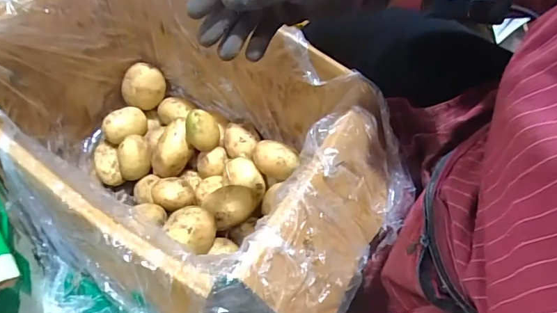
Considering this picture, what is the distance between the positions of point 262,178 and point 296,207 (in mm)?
267

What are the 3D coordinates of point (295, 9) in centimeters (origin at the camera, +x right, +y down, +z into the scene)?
(1.5, -13.0, 35.2)

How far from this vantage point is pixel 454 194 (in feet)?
1.04

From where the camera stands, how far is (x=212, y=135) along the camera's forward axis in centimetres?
69.3

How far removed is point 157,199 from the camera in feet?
2.15

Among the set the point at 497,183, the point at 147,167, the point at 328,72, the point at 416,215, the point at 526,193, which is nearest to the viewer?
the point at 526,193

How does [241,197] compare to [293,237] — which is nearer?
[293,237]

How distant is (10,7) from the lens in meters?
0.52

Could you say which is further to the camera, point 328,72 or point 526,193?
point 328,72

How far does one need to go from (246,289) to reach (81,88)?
52.8 centimetres

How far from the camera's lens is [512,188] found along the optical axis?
228 mm

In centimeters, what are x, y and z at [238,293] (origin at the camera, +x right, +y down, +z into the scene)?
(-3.5, 12.1, 34.8)

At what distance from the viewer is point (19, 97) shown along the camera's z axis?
1.940 ft

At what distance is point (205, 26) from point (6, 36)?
13.44 inches

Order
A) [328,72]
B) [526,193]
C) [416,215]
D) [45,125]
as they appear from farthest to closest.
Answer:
1. [45,125]
2. [328,72]
3. [416,215]
4. [526,193]

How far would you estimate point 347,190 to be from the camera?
1.447 ft

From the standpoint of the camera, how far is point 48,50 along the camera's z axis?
600mm

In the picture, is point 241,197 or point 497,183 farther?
point 241,197

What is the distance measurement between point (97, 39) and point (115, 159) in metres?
0.21

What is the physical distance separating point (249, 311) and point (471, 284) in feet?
0.63

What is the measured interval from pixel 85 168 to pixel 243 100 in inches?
13.22

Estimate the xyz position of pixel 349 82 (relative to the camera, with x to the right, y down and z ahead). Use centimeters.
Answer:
(8.8, -9.2, 49.2)

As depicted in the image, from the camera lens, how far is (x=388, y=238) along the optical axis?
0.52m
